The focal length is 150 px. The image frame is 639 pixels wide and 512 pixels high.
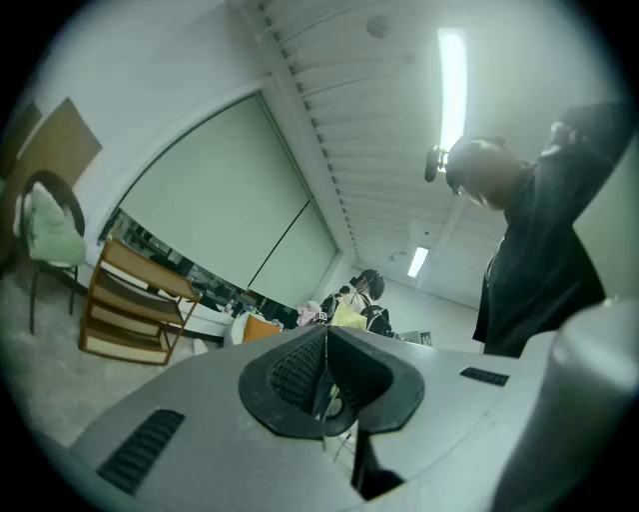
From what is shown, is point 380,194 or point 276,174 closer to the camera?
point 276,174

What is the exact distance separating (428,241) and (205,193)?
3.330m

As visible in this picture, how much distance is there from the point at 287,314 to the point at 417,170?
3509 millimetres

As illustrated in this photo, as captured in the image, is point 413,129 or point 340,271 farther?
point 340,271

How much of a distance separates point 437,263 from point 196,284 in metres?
4.185

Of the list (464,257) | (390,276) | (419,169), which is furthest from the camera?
(390,276)

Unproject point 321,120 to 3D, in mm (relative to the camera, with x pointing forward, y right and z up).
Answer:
(1606, -29, 1783)

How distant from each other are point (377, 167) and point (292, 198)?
134.1cm

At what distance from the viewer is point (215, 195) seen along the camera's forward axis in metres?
1.330

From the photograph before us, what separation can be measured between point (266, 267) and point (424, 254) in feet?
8.214

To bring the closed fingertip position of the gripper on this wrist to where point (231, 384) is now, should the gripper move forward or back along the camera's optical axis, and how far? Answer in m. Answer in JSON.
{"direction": "back", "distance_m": 0.067}

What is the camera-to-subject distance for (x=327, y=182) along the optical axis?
2.378 metres

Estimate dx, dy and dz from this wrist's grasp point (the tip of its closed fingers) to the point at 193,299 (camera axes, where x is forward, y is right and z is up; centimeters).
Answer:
(70.8, -90.1, -24.9)

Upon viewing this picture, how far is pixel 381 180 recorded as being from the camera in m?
2.000

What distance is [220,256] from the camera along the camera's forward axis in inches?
61.85

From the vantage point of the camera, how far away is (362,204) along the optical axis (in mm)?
2617

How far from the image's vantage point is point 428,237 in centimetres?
233.8

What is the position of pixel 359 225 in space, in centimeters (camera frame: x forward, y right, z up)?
(316.5, 76.9, 64.0)

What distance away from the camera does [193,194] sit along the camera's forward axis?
1.142 m

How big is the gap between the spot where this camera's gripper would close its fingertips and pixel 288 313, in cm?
348.9

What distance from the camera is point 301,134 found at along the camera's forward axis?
5.287 ft

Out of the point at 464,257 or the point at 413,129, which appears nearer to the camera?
the point at 413,129

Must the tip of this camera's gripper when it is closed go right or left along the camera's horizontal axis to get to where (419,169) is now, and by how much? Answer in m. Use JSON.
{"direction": "right", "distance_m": 1.180}

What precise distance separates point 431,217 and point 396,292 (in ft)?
8.243

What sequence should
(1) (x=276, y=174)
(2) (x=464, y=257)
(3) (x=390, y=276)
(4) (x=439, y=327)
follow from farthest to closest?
(3) (x=390, y=276)
(4) (x=439, y=327)
(2) (x=464, y=257)
(1) (x=276, y=174)

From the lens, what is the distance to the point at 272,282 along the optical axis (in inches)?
93.88

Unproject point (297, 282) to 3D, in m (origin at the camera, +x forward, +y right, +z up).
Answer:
(2.933, -0.537, -0.542)
